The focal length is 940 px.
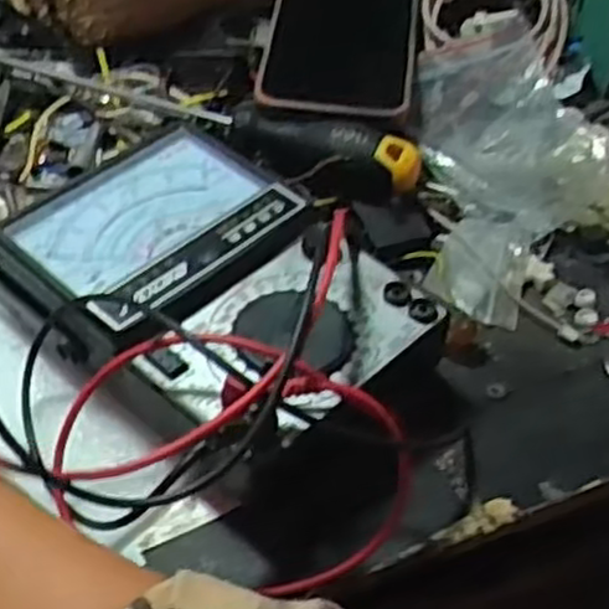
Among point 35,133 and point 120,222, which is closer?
point 120,222

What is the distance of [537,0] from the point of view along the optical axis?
550 millimetres

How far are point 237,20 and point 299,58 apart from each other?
55mm

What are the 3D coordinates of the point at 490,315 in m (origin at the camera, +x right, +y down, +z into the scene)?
(0.083, 0.005, 0.427)

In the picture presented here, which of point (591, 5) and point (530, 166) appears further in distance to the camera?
point (591, 5)

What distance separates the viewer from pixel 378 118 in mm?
454

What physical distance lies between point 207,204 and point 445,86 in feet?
0.53

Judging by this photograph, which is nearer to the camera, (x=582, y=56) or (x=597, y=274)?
(x=597, y=274)

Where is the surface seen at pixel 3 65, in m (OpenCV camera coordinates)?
(-0.178, -0.141, 0.549)

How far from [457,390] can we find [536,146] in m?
0.16

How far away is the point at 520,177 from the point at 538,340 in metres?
0.09

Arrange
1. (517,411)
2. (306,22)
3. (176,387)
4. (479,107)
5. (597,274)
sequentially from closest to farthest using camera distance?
(176,387), (517,411), (597,274), (479,107), (306,22)

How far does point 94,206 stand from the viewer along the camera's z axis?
0.40 meters

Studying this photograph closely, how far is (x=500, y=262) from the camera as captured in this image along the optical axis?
17.39 inches

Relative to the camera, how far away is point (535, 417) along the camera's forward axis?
1.263 feet

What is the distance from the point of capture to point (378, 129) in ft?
1.47

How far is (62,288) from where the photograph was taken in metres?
0.36

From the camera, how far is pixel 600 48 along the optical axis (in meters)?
0.52

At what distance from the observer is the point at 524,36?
0.52 meters

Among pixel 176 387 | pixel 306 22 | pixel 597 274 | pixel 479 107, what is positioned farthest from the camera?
pixel 306 22

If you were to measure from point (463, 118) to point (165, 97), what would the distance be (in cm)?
15.8

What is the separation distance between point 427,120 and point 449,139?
0.02m

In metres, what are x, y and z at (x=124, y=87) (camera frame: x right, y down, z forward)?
(-0.100, -0.121, 0.523)
